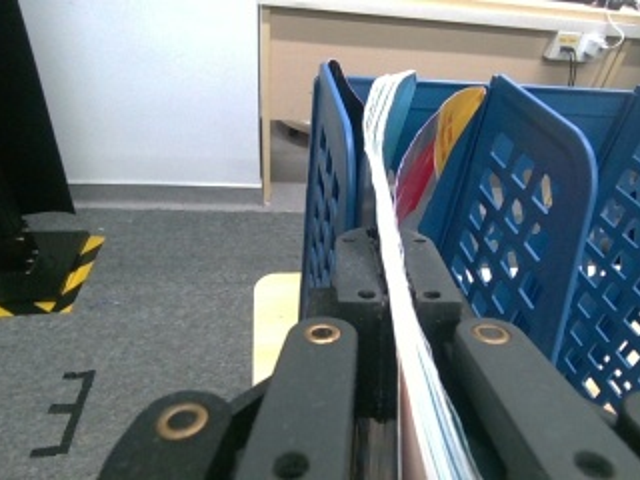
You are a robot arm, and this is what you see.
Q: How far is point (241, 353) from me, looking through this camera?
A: The camera sees point (241, 353) at a depth of 1167 mm.
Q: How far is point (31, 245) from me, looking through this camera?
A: The camera sees point (31, 245) at a depth of 1348 mm.
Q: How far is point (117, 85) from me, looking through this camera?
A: The camera sees point (117, 85) at a depth of 1382 mm.
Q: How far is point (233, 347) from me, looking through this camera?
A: The camera sees point (233, 347) at a depth of 1181 mm.
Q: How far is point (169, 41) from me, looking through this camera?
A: The camera sees point (169, 41) at a depth of 1310 mm.
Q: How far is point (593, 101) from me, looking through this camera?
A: The camera sees point (593, 101) at a depth of 216 mm.
